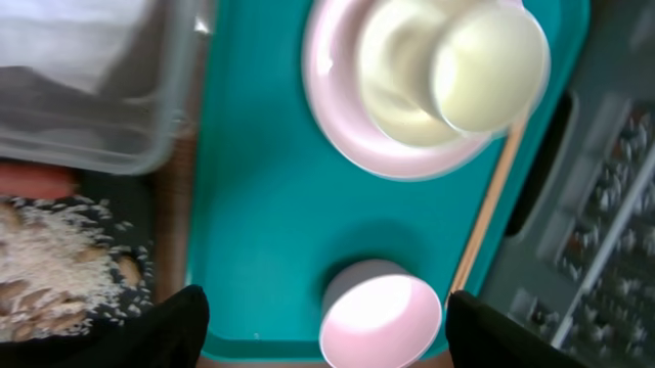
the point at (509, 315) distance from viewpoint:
33 cm.
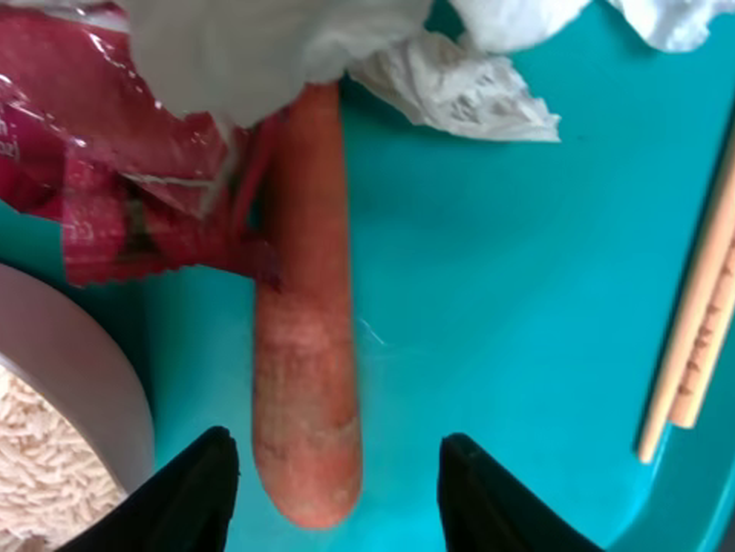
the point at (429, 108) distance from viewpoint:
10 cm.
